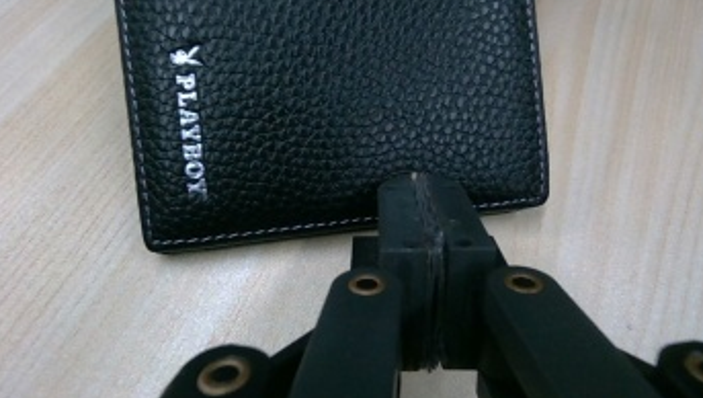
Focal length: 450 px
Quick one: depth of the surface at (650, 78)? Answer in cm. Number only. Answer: 14.0
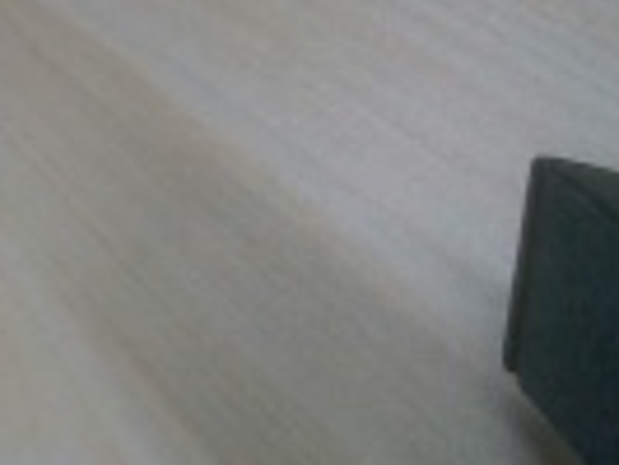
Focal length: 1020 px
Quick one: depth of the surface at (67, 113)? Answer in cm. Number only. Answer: 15.5
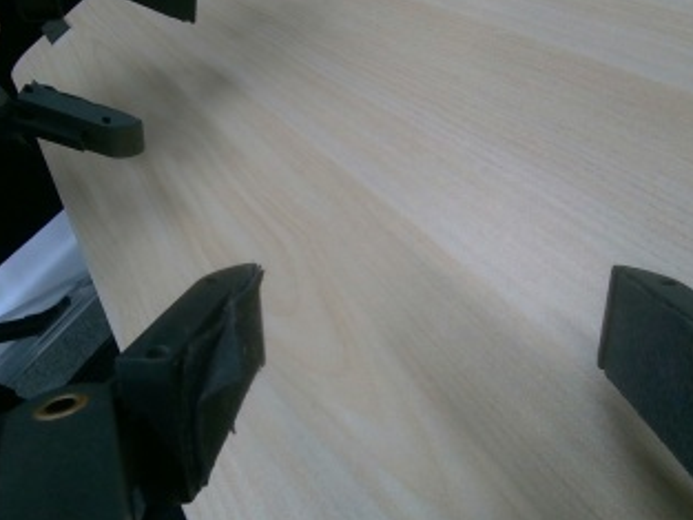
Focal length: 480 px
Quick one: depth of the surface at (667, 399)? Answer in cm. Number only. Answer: 7.5
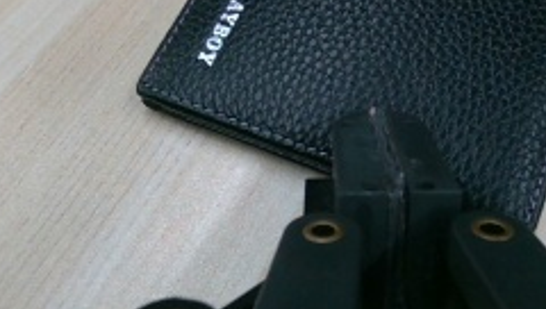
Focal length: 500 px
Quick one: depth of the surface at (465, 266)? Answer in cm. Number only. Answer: 6.1
